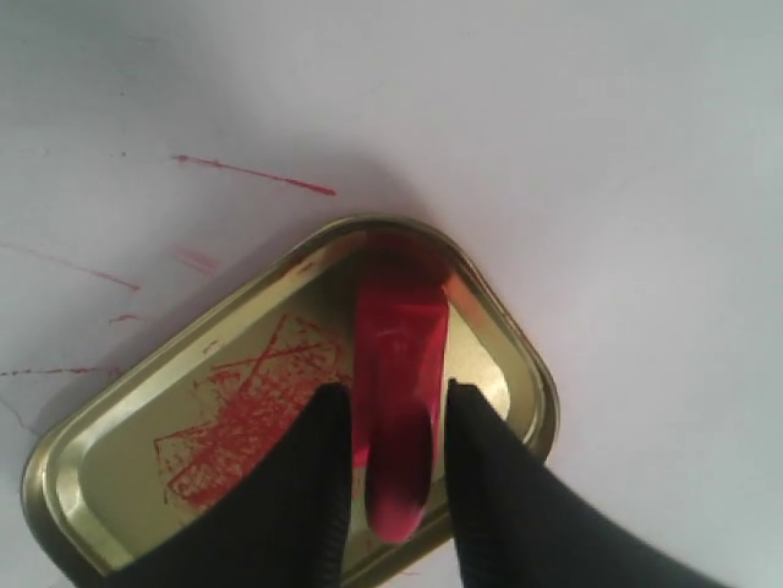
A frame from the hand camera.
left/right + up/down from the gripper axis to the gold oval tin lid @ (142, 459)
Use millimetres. You'd move 68 mm left and 34 mm down.
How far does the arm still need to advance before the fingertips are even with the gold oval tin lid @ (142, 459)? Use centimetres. 3.5 cm from the fingertips.
